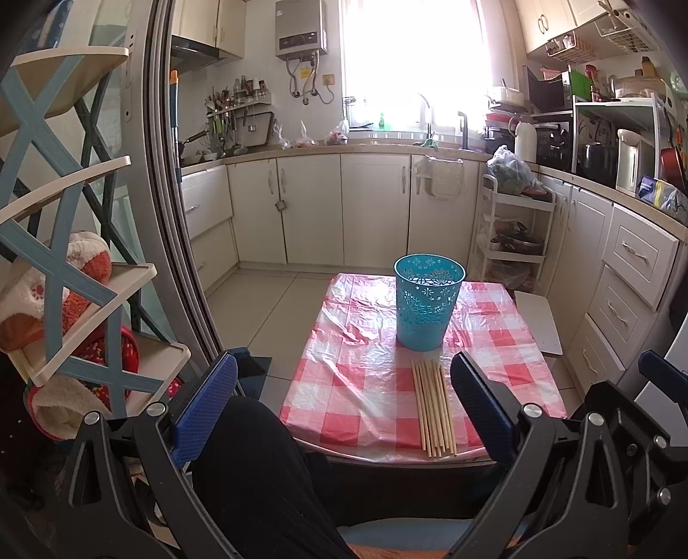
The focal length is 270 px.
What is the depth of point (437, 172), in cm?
110.5
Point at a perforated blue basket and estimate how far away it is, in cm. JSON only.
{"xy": [419, 293], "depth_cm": 42.6}
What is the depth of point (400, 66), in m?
1.43
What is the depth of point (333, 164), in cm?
131.4
